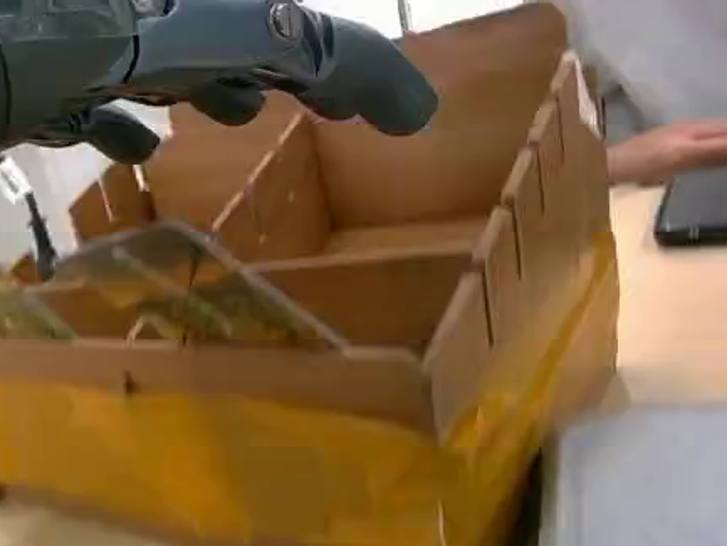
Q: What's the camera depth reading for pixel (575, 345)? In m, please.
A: approx. 0.223 m
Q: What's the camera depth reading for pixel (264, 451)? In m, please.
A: approx. 0.178 m
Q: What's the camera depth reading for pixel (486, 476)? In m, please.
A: approx. 0.171 m
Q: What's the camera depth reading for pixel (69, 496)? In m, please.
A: approx. 0.234 m
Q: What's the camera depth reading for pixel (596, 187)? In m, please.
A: approx. 0.243 m
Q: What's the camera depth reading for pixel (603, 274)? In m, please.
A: approx. 0.250 m
